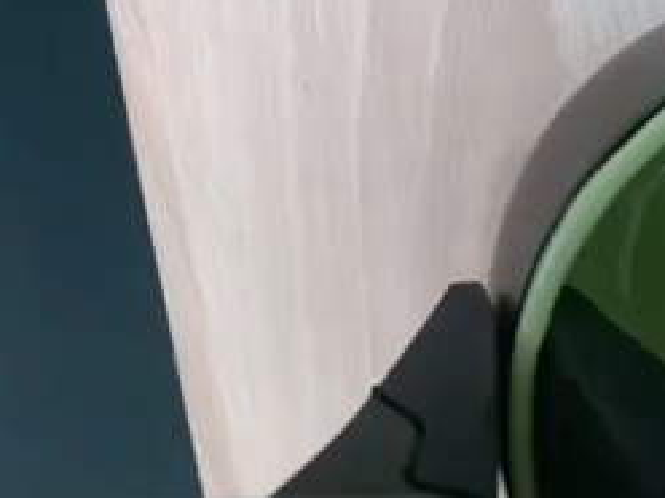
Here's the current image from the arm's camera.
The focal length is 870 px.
the surface at 553,461 depth from viewpoint (inches) ... 3.4
the surface at 484,258-to-surface at 4,360 depth gap (inches) ... 3.7
the surface at 521,410 depth (from camera) (inches) ... 3.5
far object the surface at 52,127 vs the surface at 223,207 ... surface at 52,127
